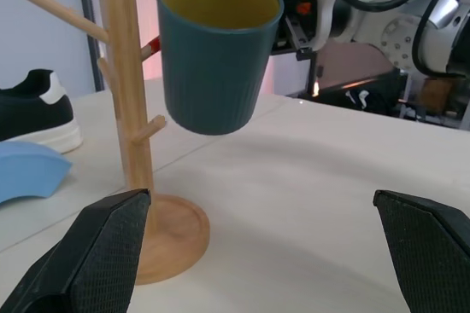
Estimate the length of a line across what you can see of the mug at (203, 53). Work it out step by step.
Actual size: about 7.2 cm
Opposite edges: (161, 53), (270, 53)
Size in pixels = 270 - 161 = 109 px
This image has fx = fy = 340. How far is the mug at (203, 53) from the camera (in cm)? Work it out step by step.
Distance = focal length * actual size / size in pixels = 340 * 7.2 / 109 = 22.5 cm
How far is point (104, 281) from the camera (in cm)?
6.9
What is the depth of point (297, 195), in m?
0.416
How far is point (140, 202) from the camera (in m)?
0.095
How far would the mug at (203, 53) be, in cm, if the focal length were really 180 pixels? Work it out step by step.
Distance = focal length * actual size / size in pixels = 180 * 7.2 / 109 = 11.9 cm
